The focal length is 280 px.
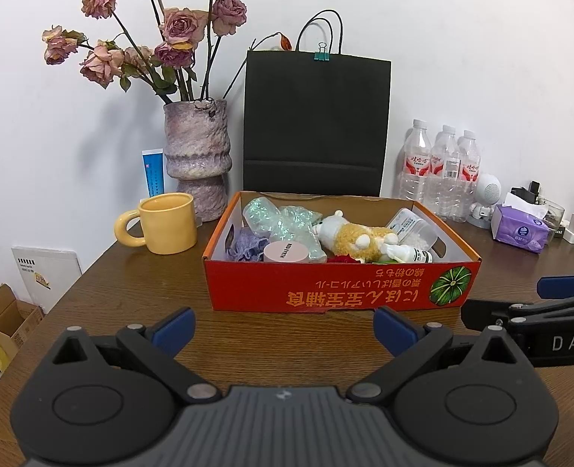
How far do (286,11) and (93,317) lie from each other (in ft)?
2.110

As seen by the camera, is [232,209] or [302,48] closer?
[232,209]

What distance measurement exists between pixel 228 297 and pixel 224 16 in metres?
0.404

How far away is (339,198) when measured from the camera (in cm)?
48.2

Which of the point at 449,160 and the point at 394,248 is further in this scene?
the point at 449,160

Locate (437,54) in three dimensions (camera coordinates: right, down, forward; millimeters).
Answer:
(345, -414, 480)

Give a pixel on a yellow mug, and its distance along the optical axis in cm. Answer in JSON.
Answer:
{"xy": [167, 222], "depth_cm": 40.2}

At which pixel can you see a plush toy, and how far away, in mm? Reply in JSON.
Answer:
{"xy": [357, 237], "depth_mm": 370}

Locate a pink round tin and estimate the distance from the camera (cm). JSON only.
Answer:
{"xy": [286, 252], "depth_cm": 33.5}

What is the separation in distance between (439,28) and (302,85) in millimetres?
400

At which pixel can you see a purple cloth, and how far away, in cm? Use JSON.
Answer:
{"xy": [246, 242], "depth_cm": 39.7}

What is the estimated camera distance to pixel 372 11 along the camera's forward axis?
44.8 cm

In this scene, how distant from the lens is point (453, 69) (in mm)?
492

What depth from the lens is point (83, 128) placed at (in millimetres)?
556

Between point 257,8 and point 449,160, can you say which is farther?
point 449,160

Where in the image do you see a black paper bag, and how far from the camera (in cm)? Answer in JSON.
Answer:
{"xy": [317, 122], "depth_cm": 45.3}

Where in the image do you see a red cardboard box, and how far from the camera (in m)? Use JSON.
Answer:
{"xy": [325, 288], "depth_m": 0.292}

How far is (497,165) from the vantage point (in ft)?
1.916

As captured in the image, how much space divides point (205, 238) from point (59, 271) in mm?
711

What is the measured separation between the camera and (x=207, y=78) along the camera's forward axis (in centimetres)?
41.6

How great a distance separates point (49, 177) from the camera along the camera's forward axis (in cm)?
60.4

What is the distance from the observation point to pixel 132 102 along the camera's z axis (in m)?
0.540

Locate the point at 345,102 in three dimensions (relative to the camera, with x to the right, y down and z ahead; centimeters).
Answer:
(10.1, -22.4, 43.7)
